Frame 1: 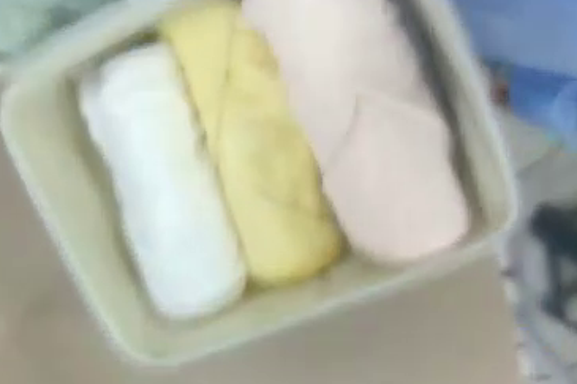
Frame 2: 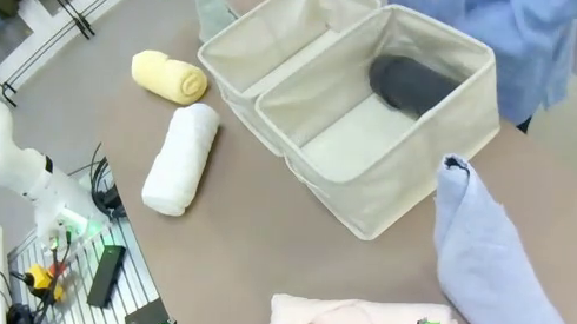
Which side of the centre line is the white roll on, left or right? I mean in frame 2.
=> left
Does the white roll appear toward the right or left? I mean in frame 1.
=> left
